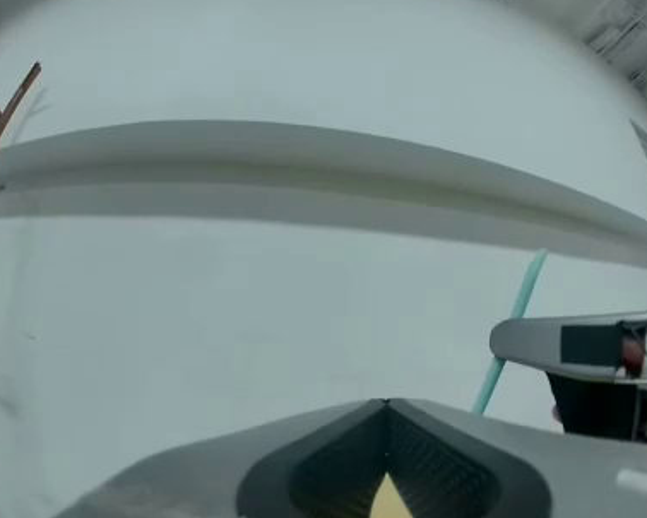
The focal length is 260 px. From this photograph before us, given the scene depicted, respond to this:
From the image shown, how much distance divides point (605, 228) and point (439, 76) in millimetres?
909

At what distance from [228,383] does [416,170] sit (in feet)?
2.142

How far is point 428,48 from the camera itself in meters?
0.605

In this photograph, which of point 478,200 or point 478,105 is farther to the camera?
point 478,200

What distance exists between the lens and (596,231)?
26.02 inches

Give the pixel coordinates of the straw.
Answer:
[528,286]

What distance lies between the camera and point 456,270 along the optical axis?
59.4 centimetres

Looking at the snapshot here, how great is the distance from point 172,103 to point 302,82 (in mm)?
289

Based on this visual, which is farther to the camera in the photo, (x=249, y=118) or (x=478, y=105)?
(x=478, y=105)

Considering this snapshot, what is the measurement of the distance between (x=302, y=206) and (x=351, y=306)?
0.872ft

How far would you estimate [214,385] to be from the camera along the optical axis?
51.1 cm

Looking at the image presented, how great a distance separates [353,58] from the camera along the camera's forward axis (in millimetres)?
561

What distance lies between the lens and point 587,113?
63.5cm

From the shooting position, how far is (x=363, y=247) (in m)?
0.600

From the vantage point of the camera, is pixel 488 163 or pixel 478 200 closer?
pixel 488 163

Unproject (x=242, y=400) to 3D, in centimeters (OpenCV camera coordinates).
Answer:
(-17.9, 29.5, 50.5)

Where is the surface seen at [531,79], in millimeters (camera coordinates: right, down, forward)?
(714, -671, 634)

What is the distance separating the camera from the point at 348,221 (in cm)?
61.5
